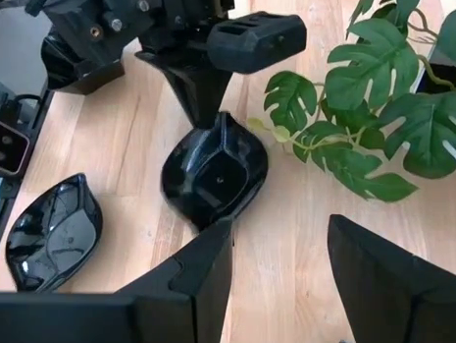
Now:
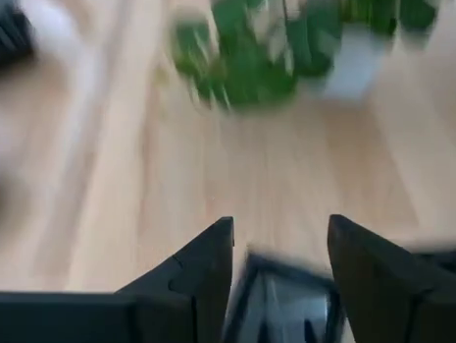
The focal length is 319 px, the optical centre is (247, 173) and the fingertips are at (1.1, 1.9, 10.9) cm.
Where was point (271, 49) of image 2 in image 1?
[385, 127]
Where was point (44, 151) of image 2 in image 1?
[140, 183]
